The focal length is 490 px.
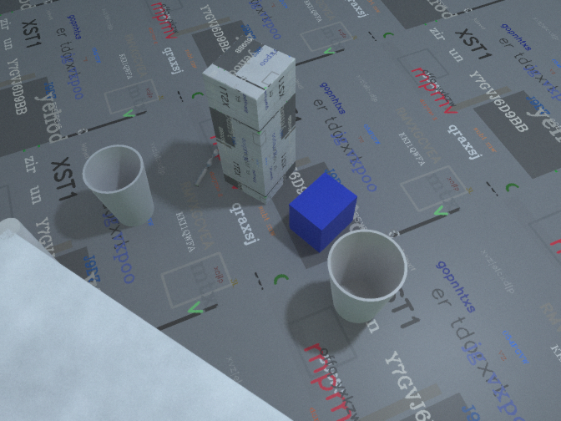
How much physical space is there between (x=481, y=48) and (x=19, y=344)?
827mm

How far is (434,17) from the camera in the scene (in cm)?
88.7

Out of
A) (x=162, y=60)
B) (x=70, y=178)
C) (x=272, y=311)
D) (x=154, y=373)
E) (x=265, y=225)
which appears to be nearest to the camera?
(x=154, y=373)

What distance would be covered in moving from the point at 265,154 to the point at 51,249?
0.32m

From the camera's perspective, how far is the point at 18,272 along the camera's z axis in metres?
0.30

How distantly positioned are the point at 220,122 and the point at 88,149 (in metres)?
0.27

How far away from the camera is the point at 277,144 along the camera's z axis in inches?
24.29

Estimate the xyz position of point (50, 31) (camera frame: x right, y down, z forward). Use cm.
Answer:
(-42.1, -32.8, 89.5)

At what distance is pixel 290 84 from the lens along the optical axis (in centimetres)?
56.3

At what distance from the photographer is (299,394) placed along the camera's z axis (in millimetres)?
554

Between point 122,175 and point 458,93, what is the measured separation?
53.7cm

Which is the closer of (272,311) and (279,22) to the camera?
(272,311)

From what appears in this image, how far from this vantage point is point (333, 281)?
1.676 ft

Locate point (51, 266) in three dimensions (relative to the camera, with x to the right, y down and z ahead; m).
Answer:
(-0.144, 0.035, 0.306)

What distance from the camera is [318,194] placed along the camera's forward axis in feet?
2.04

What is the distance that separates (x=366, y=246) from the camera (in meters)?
0.56
